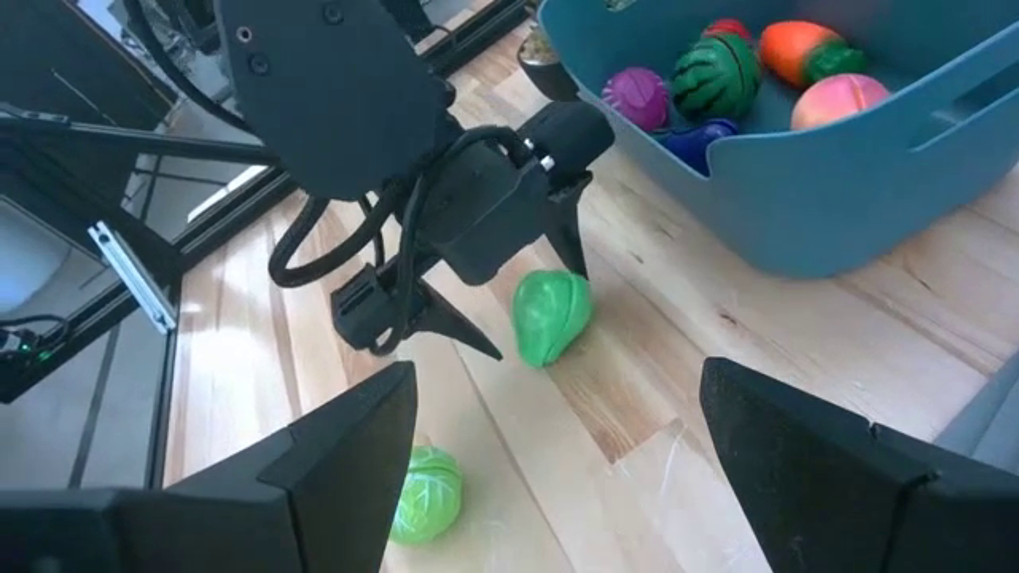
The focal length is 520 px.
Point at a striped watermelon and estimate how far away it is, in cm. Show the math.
Position in the image: (717, 77)
Edge pixels: (671, 81), (760, 73)
Span in pixels = √((760 - 671)² + (81 - 73)²) = 89 px
Real span ≈ 5.8 cm
Distance from the camera = focal length × real span / span in pixels = 520 × 5.8 / 89 = 33.9 cm
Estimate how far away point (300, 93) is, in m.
0.169
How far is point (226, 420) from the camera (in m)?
0.438
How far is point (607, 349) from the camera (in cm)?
31.5
